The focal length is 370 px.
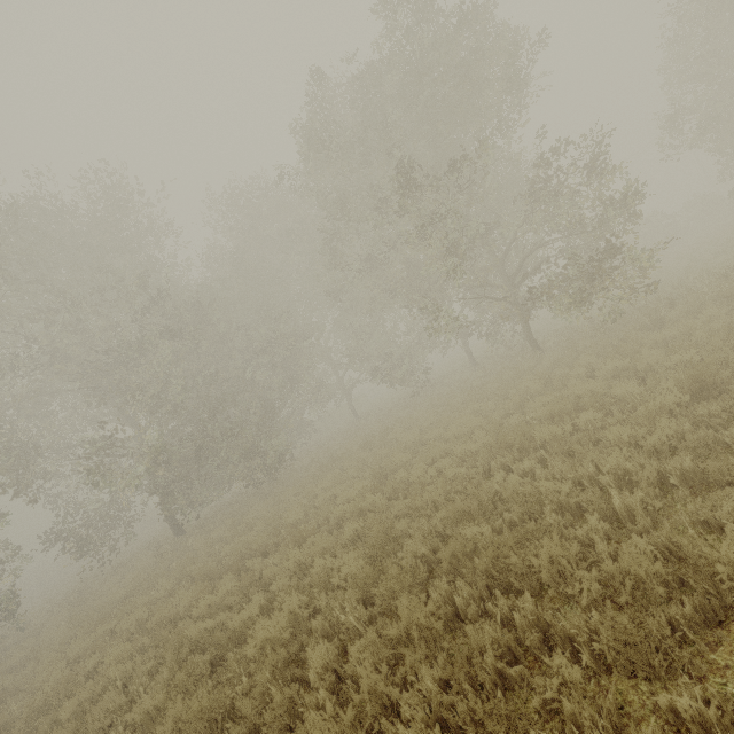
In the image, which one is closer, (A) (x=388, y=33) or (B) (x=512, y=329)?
(A) (x=388, y=33)

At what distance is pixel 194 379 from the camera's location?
16453 mm

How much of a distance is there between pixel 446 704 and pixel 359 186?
16558 mm

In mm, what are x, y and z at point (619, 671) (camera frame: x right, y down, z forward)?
(2082, 2507, 3021)

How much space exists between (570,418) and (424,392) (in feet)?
47.1

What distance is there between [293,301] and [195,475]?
38.0ft

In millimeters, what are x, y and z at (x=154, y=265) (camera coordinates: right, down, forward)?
(-11132, -5311, 19203)

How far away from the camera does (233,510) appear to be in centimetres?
1830

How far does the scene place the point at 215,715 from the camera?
15.0 ft

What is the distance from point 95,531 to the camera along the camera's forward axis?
1902cm

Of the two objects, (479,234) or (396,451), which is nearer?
(396,451)

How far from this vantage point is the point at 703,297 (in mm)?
10359

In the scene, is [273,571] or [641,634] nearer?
[641,634]

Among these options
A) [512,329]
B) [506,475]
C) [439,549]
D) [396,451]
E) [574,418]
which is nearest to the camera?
[439,549]

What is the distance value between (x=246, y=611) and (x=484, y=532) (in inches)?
175

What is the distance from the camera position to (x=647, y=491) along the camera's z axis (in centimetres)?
444

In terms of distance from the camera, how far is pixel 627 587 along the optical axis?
3.33 m

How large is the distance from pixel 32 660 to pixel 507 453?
51.7 ft

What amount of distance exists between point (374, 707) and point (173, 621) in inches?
292

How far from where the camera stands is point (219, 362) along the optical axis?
1967 cm

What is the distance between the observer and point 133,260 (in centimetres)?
1809

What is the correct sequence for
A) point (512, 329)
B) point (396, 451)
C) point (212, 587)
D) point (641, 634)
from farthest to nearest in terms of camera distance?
point (512, 329) → point (396, 451) → point (212, 587) → point (641, 634)

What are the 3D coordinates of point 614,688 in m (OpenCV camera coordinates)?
(2.04, 2.65, 3.03)
